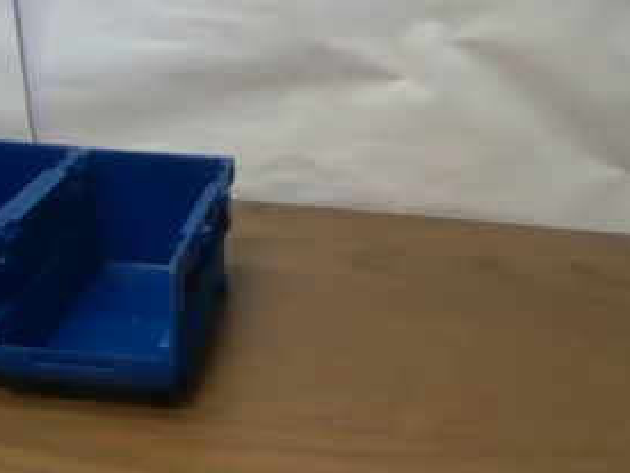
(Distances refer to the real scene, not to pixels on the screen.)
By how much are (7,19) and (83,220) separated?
197 millimetres

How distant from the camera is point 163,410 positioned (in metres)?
0.377

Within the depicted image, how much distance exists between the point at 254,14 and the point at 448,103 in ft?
0.498

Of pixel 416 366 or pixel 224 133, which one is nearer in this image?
pixel 416 366

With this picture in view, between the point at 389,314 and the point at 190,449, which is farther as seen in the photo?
the point at 389,314

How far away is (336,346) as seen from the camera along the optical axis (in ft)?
1.432

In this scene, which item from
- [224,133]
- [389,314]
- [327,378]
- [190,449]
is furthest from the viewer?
[224,133]

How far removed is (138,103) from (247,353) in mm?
246

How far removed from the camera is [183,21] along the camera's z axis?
0.551 metres

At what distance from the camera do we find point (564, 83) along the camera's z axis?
53.9 centimetres

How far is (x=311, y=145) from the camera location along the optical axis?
1.904 ft

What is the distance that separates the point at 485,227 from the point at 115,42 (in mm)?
312

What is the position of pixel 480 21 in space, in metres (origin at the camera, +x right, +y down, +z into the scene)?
(0.115, -0.147, 0.527)

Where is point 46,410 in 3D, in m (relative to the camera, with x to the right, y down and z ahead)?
(-0.134, 0.087, 0.373)

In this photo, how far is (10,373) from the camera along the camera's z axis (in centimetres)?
36.5

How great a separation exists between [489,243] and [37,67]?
36.4 cm

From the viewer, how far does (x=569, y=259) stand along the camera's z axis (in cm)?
55.6

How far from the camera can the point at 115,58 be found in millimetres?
568

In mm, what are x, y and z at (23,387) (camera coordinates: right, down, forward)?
(-150, 78, 386)

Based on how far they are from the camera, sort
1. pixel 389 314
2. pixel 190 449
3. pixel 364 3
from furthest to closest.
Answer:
pixel 364 3 > pixel 389 314 > pixel 190 449

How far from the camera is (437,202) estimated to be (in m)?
0.591

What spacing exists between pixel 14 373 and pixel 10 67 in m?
0.299

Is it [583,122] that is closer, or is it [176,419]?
[176,419]
